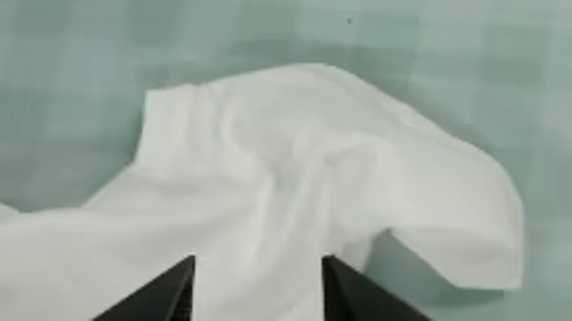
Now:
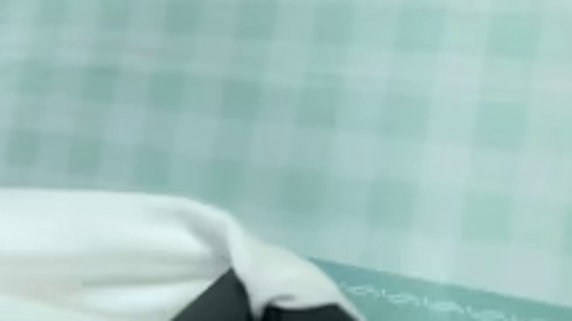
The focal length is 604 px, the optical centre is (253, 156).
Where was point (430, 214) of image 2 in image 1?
out of view
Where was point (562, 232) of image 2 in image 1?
out of view
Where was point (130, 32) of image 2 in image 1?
out of view
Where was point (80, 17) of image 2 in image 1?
out of view
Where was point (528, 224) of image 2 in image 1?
out of view
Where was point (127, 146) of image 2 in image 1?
out of view
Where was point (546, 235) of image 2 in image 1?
out of view
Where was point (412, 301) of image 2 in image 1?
out of view
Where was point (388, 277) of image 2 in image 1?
out of view
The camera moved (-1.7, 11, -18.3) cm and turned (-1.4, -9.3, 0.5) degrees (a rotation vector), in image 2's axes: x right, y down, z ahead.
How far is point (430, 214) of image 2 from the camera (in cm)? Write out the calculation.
Same point in image 1: out of view, so can't triangulate
Depth ≈ 52.5 cm
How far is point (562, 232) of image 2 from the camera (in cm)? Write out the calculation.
Same point in image 1: out of view, so can't triangulate
Depth ≈ 49.4 cm
